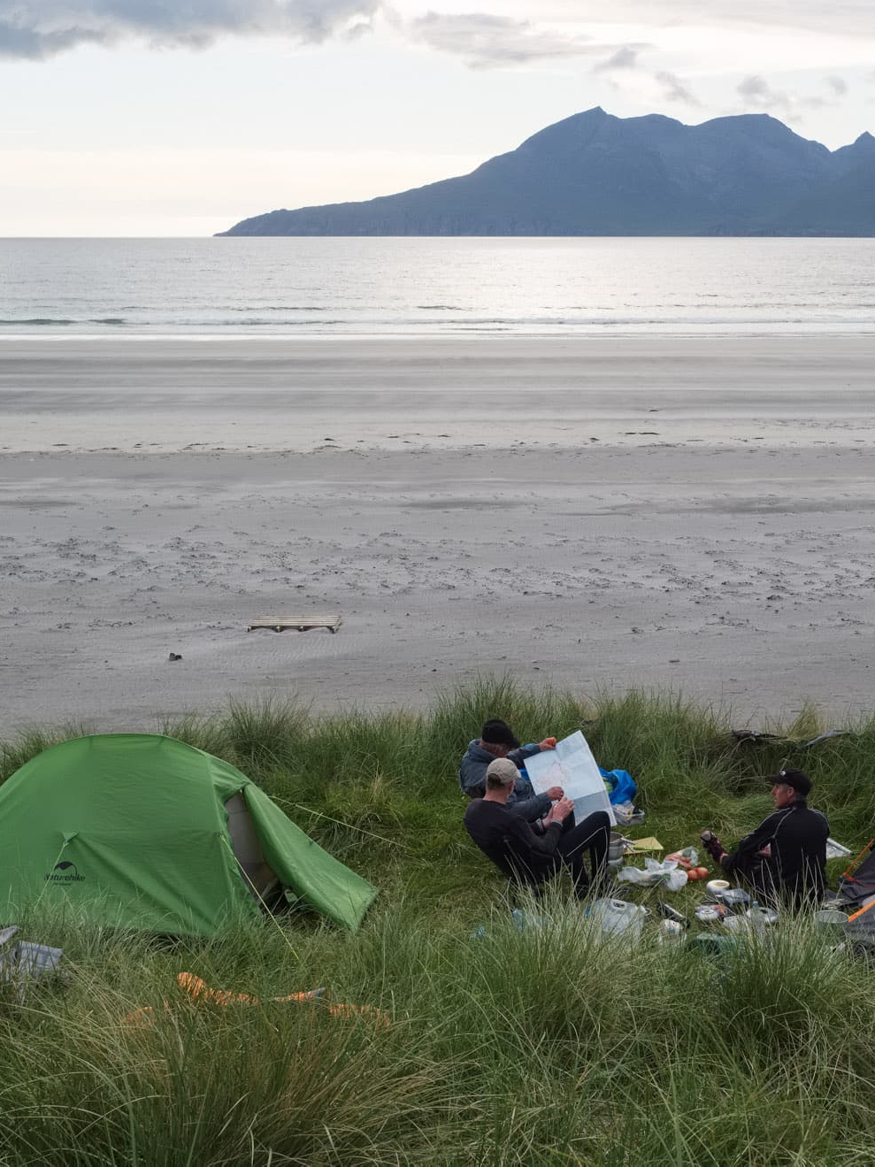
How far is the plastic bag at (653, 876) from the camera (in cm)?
828.9
